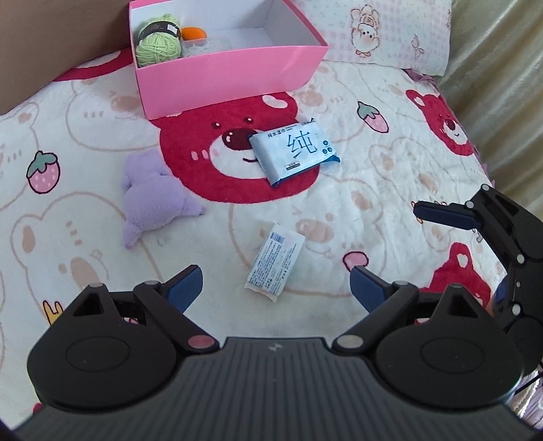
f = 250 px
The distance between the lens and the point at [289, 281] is 11.7 inches.
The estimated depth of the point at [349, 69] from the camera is 19.4 inches.
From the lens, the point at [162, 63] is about 9.5 inches away.
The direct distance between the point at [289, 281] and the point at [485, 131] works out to 38.7 inches.
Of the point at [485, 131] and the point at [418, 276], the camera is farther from the point at [485, 131].
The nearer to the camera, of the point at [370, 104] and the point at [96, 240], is the point at [96, 240].
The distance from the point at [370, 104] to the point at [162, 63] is 16.0 inches.
